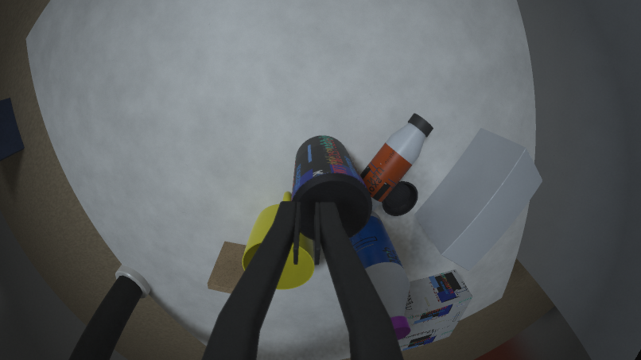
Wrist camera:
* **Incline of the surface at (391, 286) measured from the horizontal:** 63°
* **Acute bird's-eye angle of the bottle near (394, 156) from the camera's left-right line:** 55°
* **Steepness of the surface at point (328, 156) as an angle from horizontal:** 90°
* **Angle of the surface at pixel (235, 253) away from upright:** 0°
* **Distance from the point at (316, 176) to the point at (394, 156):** 121 mm
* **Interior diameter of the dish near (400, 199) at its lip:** 48 mm
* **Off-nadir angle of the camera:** 25°
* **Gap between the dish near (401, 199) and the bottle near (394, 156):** 5 mm
